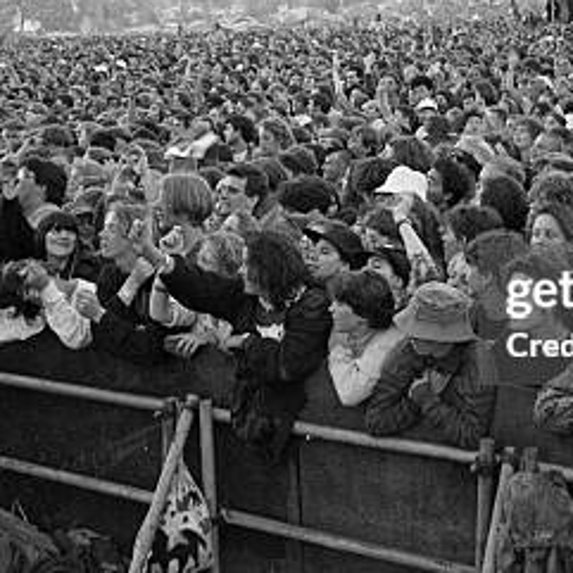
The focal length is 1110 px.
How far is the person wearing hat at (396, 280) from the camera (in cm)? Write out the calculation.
Endpoints: (370, 250), (407, 304)
Actual span: about 31.4 cm
Apparent span = sqrt((407 - 370)^2 + (304 - 250)^2) = 65 px
Depth = focal length * actual span / apparent span = 1110 * 31.4 / 65 = 536.2 cm
